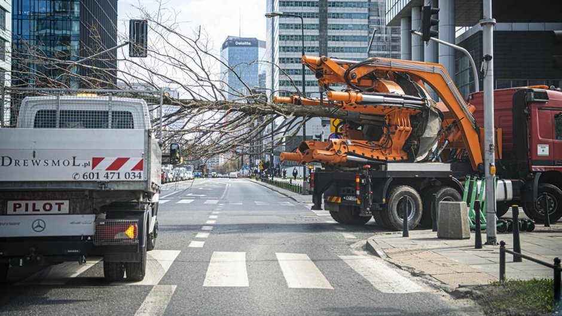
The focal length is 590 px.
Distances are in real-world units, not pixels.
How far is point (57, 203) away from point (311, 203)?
72.0ft

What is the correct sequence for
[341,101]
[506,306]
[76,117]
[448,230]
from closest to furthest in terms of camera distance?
[506,306] < [76,117] < [448,230] < [341,101]

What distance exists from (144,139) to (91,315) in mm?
2066

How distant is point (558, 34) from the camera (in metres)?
7.15

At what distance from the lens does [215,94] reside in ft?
50.2

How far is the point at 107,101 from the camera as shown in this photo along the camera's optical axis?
339 inches

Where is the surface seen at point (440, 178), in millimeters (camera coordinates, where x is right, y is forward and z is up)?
(4168, 15492, -547)

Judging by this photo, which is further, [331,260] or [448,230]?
[448,230]

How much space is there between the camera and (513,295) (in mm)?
6465

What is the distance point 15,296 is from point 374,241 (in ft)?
23.9

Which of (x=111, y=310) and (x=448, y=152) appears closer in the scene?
(x=111, y=310)

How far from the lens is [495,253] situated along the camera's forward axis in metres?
10.1

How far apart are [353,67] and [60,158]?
30.0ft

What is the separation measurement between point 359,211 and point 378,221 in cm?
112

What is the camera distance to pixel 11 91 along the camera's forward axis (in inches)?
415

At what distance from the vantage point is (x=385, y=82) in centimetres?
1514

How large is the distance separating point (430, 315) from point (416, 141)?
31.5 feet

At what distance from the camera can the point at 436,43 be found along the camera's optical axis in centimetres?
4306

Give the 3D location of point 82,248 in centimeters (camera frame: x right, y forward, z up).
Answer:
(-226, 673, -103)

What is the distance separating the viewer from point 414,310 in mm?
6340

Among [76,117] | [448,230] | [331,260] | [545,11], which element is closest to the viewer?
[76,117]

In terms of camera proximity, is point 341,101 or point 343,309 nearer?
point 343,309

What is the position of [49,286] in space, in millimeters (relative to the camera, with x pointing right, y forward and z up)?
(-2936, 7504, -1629)
